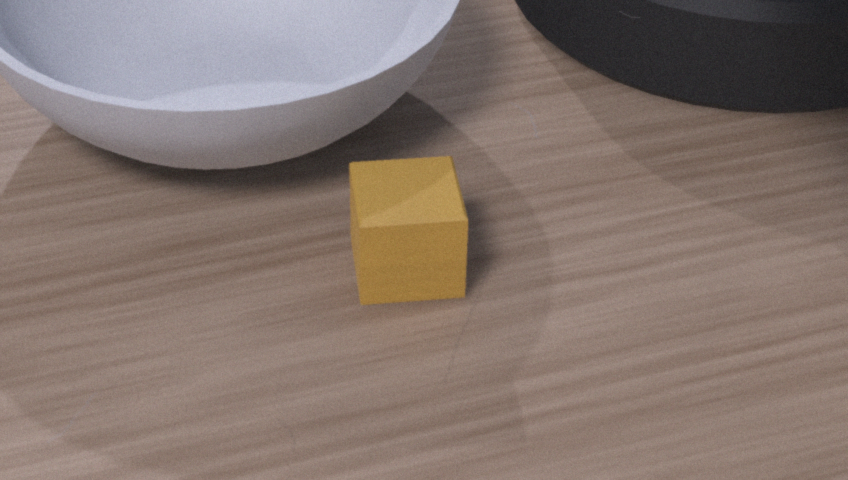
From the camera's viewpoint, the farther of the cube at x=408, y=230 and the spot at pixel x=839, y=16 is the spot at pixel x=839, y=16.
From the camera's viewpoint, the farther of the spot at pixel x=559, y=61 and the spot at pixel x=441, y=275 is the spot at pixel x=559, y=61.
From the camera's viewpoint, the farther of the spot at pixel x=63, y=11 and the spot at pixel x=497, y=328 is the spot at pixel x=63, y=11.
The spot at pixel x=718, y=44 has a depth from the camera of 0.401 meters.
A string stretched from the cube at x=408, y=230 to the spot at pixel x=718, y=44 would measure 0.115 meters.
